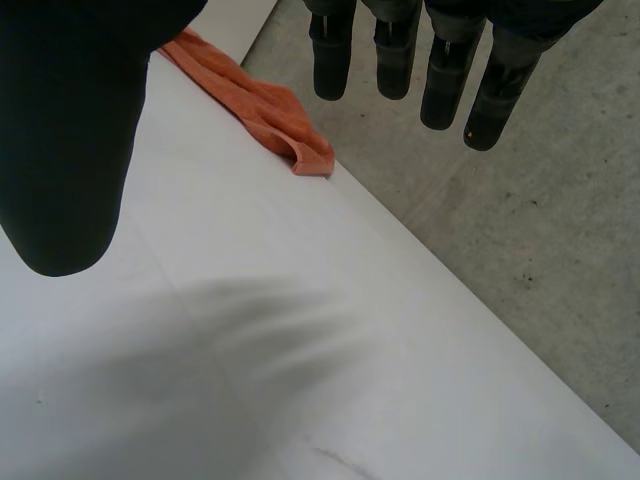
Query: From the camera, how far is the point at 204,33? No need to be exact.
Result: The camera is separated from the point at 204,33 by 84 centimetres.
Query: For this photo, is the point at 494,424 or the point at 301,208 closer to the camera?
Result: Of the point at 494,424 and the point at 301,208, the camera is closer to the point at 494,424.
Query: I need to know which of the point at 527,328 and the point at 373,328 is farther from the camera.
Result: When the point at 527,328 and the point at 373,328 are compared by camera distance, the farther is the point at 527,328.
Query: Tell me the distance between the camera and the point at 82,463. No need to be exact.
Result: The scene depth at the point at 82,463 is 13 centimetres.
Query: distance from camera to the point at 597,290? No need to be exact.
Result: The point at 597,290 has a depth from the camera of 56 centimetres.
Query: Find the real distance, not the image one, between the point at 494,424 and the point at 597,290. No need to be exact.
Result: A straight line from the point at 494,424 to the point at 597,290 would be 35 centimetres long.
